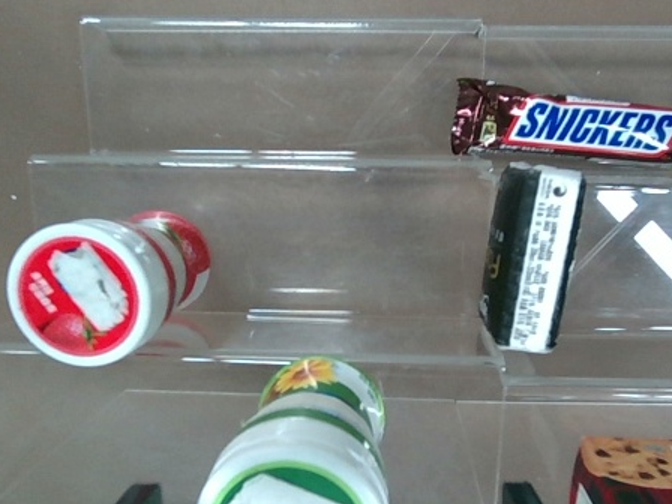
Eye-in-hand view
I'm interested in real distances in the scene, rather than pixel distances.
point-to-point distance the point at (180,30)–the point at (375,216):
6.5in
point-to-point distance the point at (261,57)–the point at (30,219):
7.4in
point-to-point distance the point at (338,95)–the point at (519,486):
11.2in
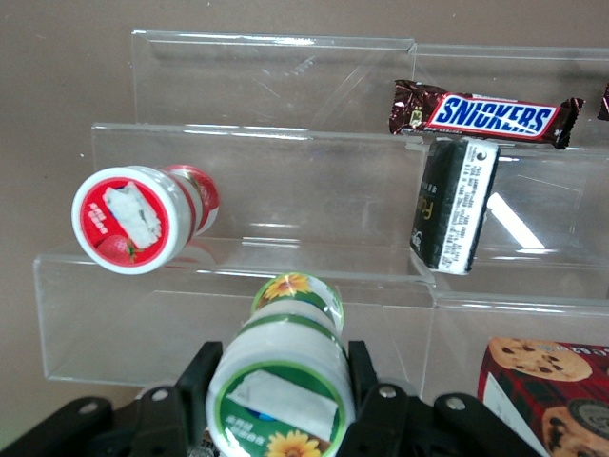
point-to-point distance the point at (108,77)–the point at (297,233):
8.8in
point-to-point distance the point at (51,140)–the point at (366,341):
13.4in
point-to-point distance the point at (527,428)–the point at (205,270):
7.9in
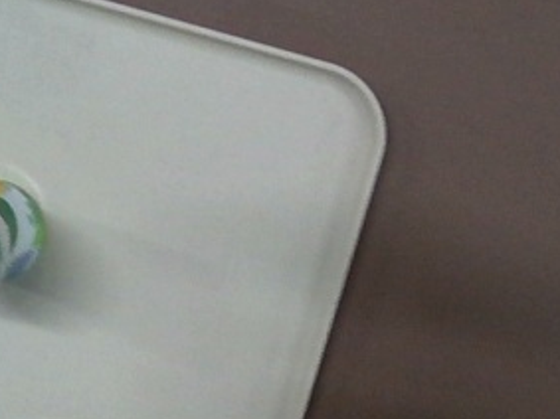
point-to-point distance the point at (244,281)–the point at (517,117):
6.2in
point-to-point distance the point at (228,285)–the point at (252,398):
2.5in
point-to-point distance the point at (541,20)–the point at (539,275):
4.9in
